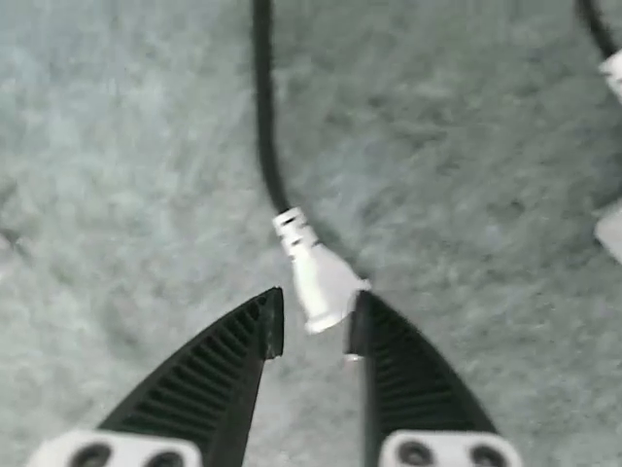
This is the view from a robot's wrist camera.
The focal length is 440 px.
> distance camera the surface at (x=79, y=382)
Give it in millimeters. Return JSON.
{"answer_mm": 190}
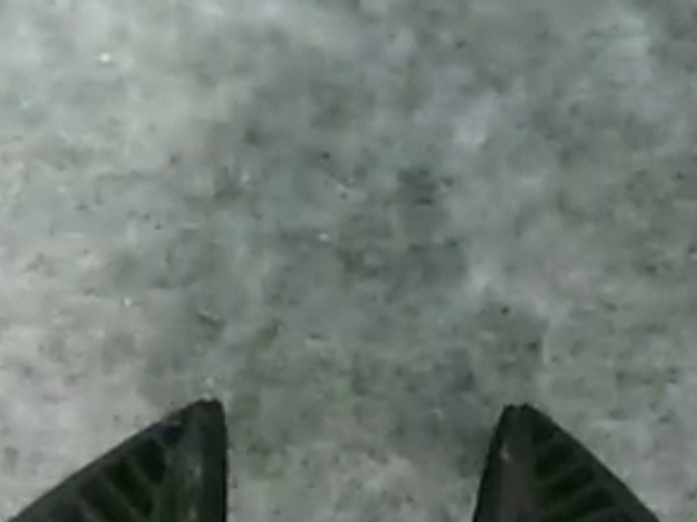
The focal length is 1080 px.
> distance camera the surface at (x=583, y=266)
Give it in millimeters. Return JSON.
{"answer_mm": 124}
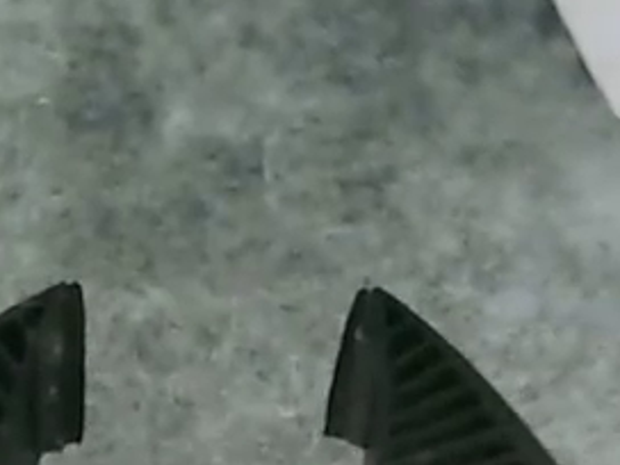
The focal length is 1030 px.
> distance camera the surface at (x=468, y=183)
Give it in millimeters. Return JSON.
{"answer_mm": 133}
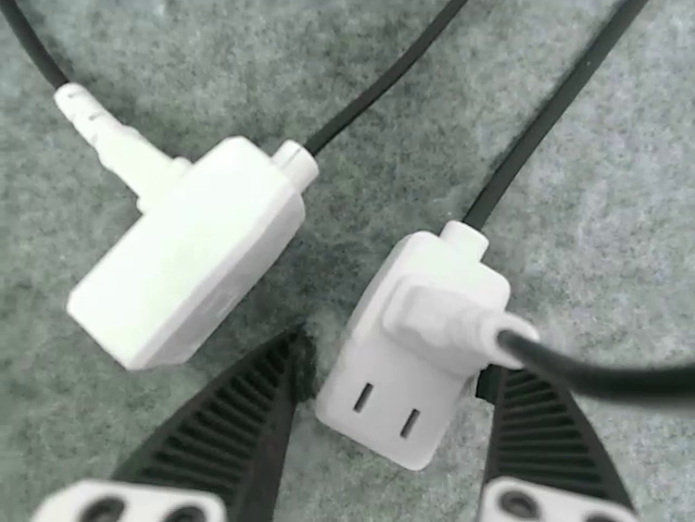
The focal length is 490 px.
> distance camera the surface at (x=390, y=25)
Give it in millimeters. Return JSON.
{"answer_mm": 131}
